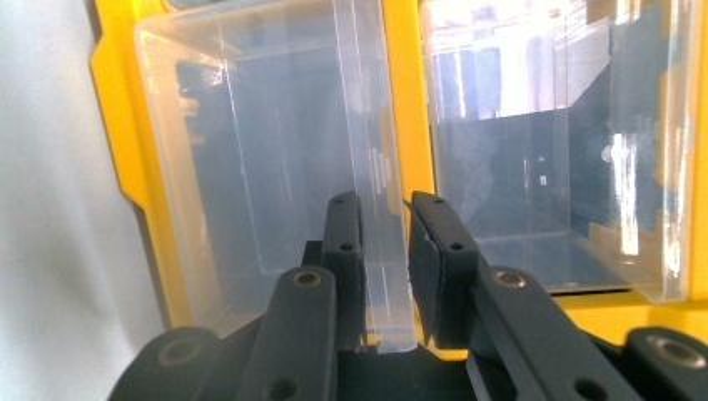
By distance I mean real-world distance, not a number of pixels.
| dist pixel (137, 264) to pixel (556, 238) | 20.4 cm |
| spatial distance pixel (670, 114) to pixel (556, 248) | 8.7 cm |
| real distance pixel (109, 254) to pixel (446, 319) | 12.3 cm |
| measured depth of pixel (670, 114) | 12.2 cm |
